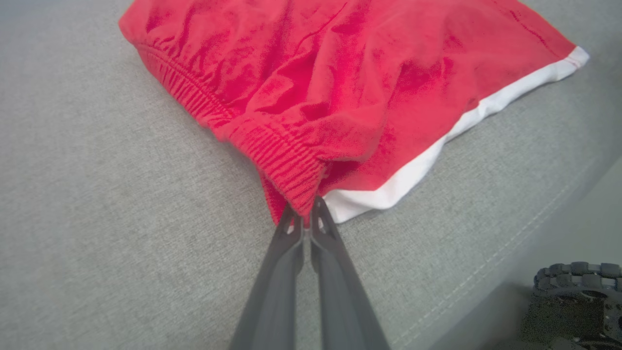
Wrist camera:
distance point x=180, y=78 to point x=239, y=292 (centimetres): 11.8
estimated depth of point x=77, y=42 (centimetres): 19.9
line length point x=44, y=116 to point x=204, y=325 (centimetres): 17.7
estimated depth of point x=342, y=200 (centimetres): 12.6
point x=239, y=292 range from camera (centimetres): 11.7
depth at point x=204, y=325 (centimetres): 11.0
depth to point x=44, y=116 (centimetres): 15.4
